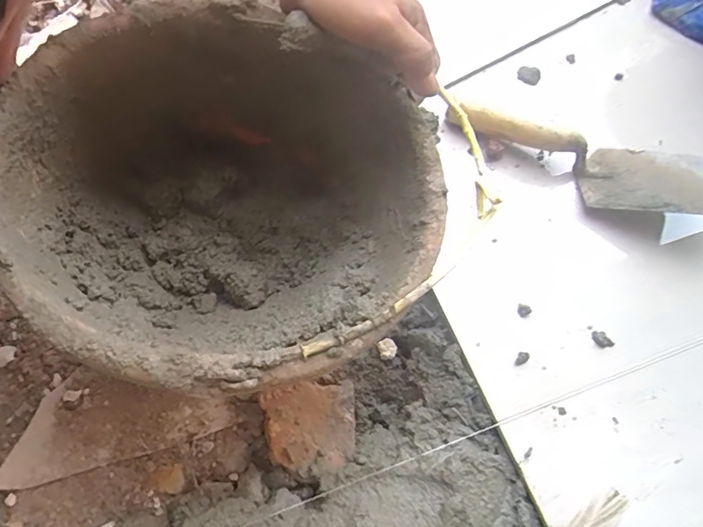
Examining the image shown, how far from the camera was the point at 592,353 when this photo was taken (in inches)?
18.23

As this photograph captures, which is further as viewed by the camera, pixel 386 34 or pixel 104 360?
pixel 386 34

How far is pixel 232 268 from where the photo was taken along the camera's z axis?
1.315 feet

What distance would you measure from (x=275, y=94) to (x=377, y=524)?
0.359 m

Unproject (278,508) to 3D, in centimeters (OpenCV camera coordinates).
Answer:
(-5.7, 19.0, 37.5)

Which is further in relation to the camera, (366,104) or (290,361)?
(366,104)

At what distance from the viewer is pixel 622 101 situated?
70.5 centimetres

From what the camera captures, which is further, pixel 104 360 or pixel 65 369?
pixel 65 369

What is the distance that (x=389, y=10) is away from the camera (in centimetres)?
30.2

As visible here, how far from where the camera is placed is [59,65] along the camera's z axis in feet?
0.967

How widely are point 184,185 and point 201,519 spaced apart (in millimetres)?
271

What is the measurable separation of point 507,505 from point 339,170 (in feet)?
1.007

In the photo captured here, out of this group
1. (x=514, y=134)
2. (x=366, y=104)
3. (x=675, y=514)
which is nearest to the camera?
(x=366, y=104)

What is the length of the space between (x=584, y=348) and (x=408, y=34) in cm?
32.3

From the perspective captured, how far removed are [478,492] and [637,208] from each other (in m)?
0.319

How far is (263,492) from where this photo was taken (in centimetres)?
40.0

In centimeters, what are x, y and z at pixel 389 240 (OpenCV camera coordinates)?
(2.8, -1.8, 37.6)

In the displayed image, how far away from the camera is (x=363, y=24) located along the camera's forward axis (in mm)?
308

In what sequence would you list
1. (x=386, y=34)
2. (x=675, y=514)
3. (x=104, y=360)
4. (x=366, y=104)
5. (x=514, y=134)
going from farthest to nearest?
(x=514, y=134) > (x=675, y=514) > (x=366, y=104) > (x=386, y=34) > (x=104, y=360)

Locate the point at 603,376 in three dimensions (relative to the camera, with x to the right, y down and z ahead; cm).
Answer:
(22.1, 10.0, 45.2)

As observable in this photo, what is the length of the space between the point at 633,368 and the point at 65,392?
504mm

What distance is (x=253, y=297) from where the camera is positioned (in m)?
0.397

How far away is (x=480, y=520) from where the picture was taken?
1.276 ft
